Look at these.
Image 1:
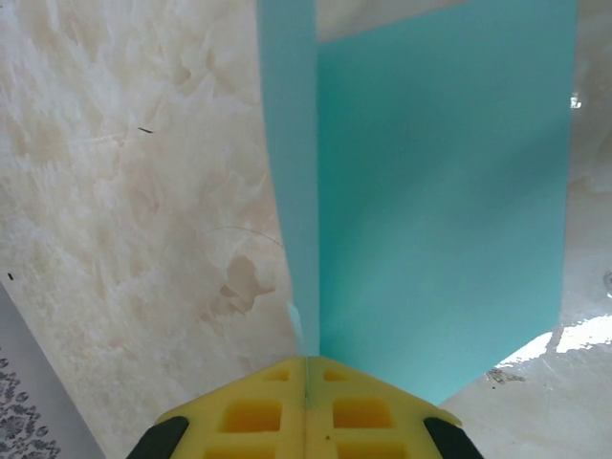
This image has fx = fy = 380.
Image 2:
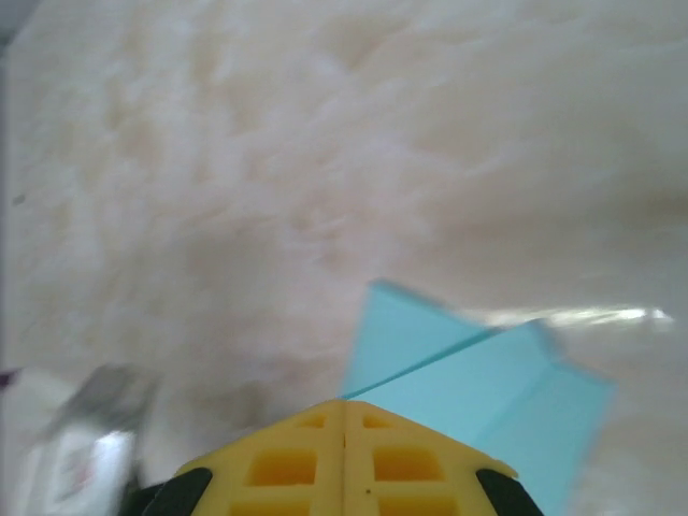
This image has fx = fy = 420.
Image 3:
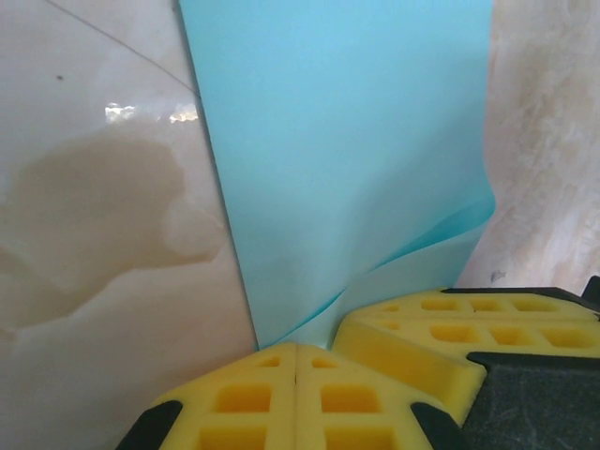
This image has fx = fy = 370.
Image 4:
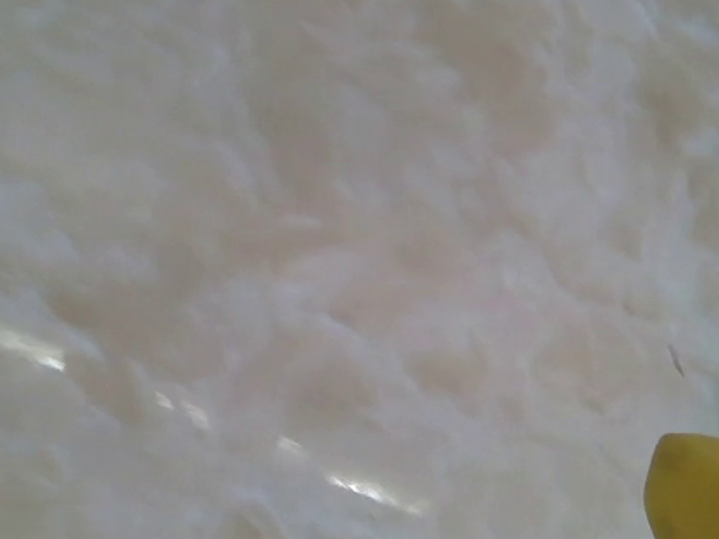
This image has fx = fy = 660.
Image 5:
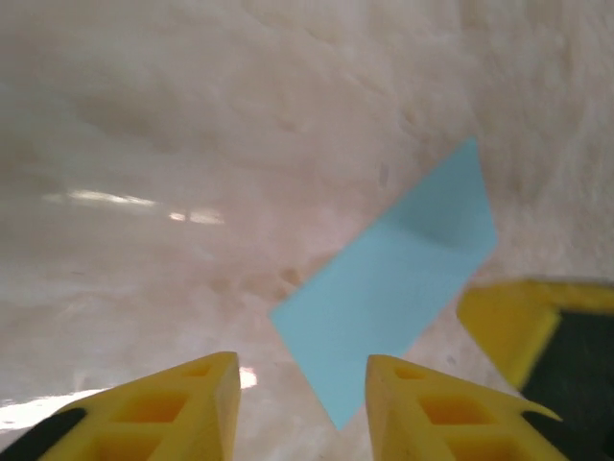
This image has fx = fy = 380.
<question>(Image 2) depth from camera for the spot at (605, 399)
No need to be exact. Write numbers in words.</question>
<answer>one hundred twenty-nine millimetres</answer>
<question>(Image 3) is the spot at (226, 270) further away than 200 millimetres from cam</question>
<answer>nope</answer>
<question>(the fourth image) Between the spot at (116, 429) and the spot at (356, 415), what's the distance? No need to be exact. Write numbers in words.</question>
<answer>eighty-three millimetres</answer>
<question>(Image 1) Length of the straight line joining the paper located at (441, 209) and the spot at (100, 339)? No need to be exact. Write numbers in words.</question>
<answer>three hundred sixty-four millimetres</answer>
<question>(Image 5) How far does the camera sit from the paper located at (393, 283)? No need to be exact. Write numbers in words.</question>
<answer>two hundred thirty-four millimetres</answer>
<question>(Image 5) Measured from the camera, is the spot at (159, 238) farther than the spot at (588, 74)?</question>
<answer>nope</answer>
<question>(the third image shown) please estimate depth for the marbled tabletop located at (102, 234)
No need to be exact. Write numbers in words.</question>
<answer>sixty-two millimetres</answer>
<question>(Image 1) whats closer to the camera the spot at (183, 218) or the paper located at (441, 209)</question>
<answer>the paper located at (441, 209)</answer>
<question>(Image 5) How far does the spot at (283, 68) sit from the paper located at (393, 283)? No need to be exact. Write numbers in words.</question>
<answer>one hundred forty millimetres</answer>
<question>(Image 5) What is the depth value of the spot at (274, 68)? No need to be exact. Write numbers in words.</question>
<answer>one hundred sixty-one millimetres</answer>
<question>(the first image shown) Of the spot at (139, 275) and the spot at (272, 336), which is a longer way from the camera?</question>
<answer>the spot at (139, 275)</answer>
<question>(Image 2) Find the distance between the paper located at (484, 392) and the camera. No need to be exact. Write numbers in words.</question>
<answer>one hundred fifty-one millimetres</answer>
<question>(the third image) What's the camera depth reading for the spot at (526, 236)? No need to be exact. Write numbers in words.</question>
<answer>one hundred sixty-nine millimetres</answer>
